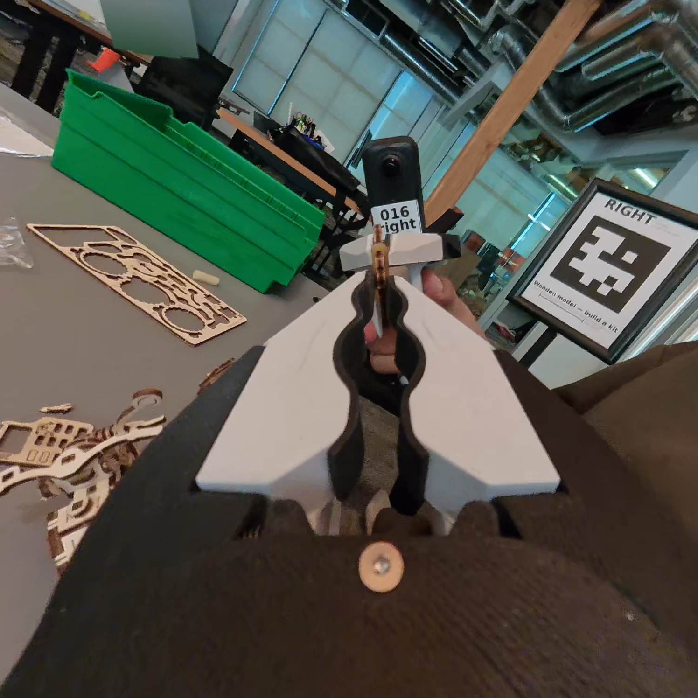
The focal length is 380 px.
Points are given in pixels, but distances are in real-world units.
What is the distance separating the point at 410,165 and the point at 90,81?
0.380 metres

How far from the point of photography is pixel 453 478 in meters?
0.069

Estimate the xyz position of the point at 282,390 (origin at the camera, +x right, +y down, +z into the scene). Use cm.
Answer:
(-1.4, 0.8, 8.5)

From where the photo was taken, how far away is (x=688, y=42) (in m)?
1.728

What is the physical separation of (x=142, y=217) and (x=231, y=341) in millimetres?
215

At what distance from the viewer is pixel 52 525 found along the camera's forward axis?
0.148 metres

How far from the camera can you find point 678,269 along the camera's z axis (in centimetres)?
60.8

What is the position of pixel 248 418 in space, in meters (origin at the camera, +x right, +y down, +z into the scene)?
(-0.019, 0.013, 0.080)

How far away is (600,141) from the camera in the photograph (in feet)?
11.543

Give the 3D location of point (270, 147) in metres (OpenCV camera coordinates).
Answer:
(-0.312, -0.834, 1.499)

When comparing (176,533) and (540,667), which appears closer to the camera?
(540,667)

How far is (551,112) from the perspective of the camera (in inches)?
127.53

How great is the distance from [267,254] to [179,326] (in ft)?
0.527

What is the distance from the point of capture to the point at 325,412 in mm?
80

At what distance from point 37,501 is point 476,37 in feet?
16.768

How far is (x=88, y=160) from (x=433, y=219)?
2.574 meters

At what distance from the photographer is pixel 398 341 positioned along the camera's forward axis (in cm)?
10.6

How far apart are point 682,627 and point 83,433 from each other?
0.246 metres

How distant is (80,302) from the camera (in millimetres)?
292
